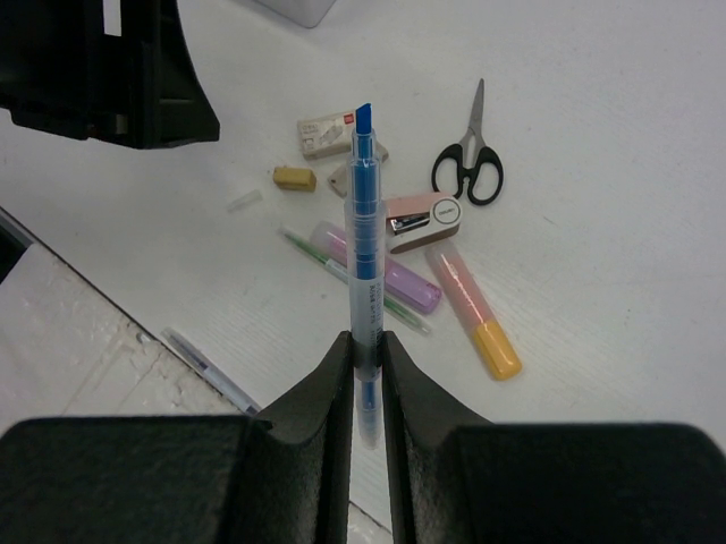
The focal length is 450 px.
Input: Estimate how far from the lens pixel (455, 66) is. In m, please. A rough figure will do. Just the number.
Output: 0.40
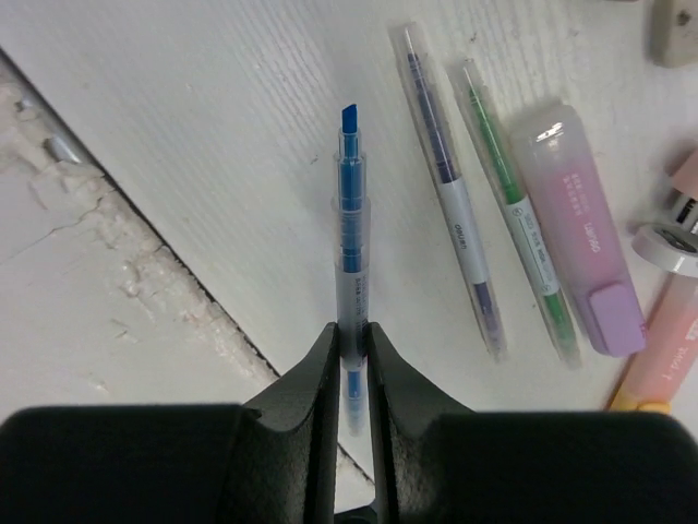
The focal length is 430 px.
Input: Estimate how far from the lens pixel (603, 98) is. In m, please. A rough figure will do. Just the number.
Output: 0.15
